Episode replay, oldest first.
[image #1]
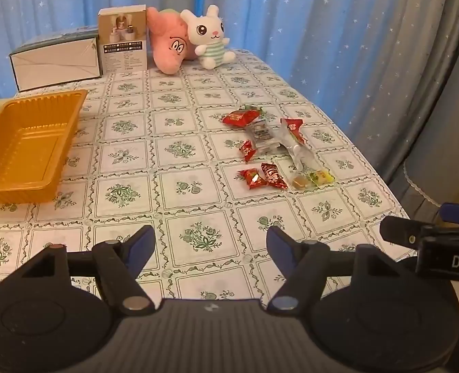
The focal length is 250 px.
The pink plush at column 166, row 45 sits 61.1 centimetres from the camera.
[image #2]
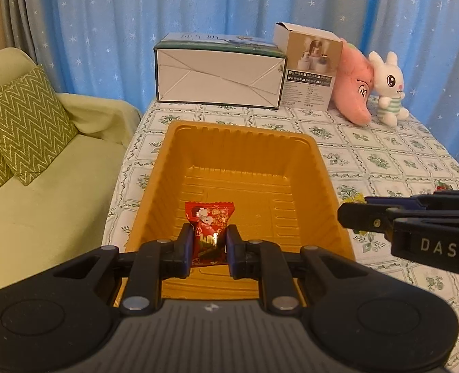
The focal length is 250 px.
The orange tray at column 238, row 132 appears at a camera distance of 35.7 centimetres.
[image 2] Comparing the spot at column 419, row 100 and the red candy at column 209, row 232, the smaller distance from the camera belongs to the red candy at column 209, row 232.
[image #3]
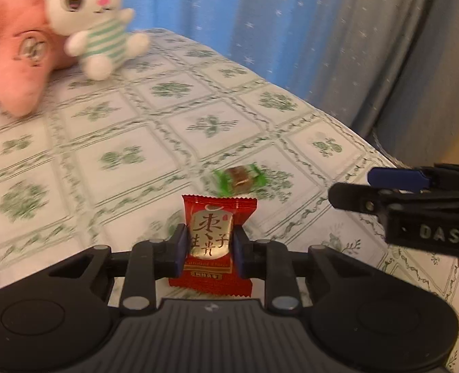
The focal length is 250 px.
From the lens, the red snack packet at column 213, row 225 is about 14.7 centimetres away.
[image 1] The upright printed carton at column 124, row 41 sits 56.2 centimetres from the camera.
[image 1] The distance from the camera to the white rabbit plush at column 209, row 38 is 61.4 centimetres.
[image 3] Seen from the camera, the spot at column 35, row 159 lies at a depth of 19.1 centimetres.
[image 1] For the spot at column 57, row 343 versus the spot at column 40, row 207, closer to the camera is the spot at column 57, row 343.
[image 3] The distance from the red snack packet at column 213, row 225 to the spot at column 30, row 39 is 32.8 centimetres.
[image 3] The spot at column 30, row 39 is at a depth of 21.0 centimetres.
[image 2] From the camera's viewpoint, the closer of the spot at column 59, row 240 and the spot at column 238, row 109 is the spot at column 238, row 109.
